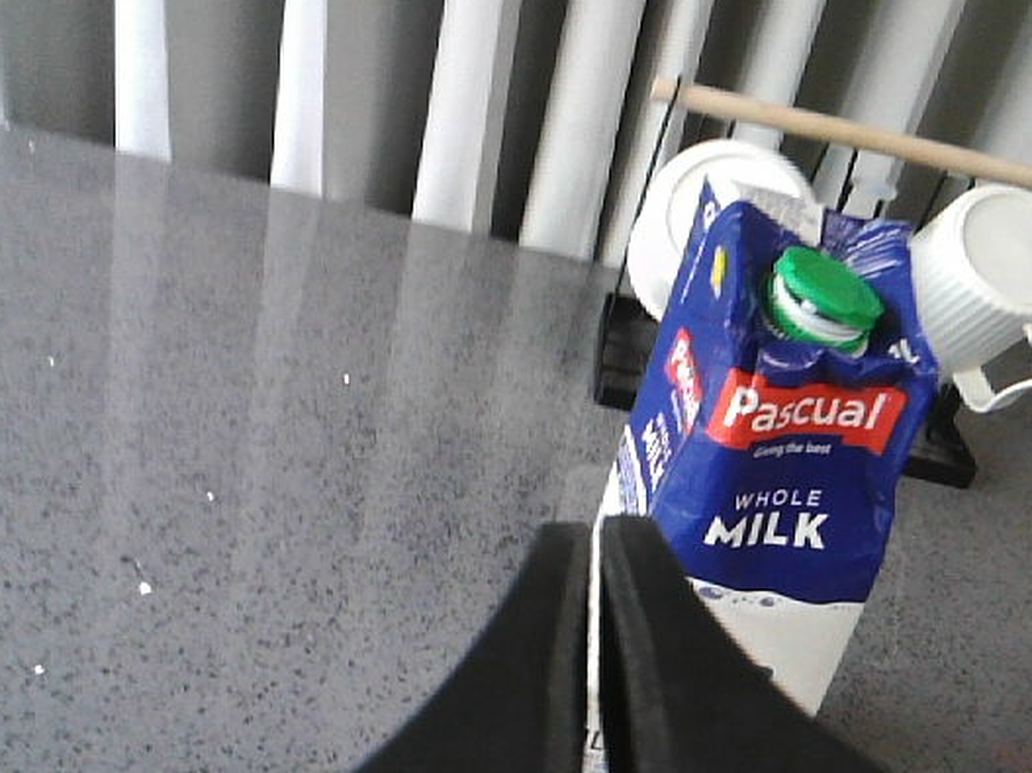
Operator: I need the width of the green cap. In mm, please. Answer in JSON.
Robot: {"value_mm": 29}
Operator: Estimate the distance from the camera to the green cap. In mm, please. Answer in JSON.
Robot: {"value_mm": 242}
